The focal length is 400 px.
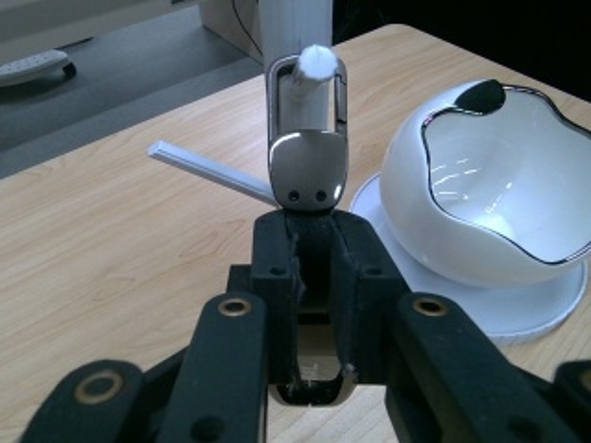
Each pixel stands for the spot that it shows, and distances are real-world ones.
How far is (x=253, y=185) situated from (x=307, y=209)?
0.046 m

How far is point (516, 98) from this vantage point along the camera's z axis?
27.5cm

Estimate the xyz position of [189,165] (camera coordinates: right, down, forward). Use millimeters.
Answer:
(-38, -20, 142)

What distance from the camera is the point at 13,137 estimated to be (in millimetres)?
1376

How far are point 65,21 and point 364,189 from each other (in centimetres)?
121.9

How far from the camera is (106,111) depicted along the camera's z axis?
57.95 inches

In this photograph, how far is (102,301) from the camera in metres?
0.282

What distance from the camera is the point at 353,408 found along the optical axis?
0.784ft

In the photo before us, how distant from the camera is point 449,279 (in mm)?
282

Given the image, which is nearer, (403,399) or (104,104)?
(403,399)

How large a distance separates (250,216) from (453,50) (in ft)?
1.210

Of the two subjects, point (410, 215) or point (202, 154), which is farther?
point (202, 154)

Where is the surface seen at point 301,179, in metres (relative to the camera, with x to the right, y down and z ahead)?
(0.001, -0.011, 0.106)

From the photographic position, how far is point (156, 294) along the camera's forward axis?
287 mm

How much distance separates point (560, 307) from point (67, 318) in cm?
33.3

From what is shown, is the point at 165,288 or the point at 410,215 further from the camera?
the point at 165,288

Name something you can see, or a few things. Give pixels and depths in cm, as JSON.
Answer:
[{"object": "bowl", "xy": [451, 229], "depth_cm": 22.2}, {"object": "white peg", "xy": [316, 63], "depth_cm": 6.2}, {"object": "silvery metal clip", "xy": [305, 170], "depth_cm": 10.4}]

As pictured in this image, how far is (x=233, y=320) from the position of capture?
0.222 feet
